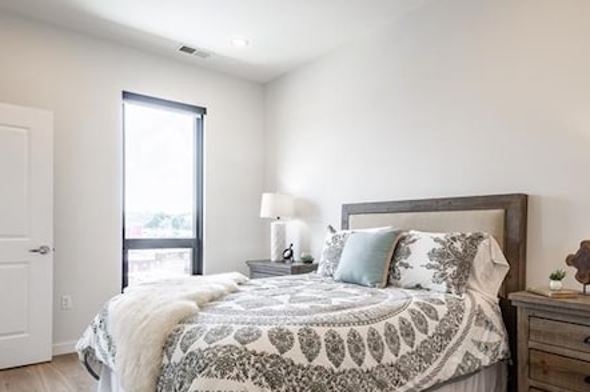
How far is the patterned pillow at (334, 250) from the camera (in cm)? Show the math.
Edges: (342, 230), (323, 276)
True span: about 36.9 cm
Apparent span = sqrt((342 - 323)^2 + (276 - 230)^2) = 50 px
Focal length: about 410 px
Distance from the camera = focal length * true span / apparent span = 410 * 36.9 / 50 = 302.6 cm
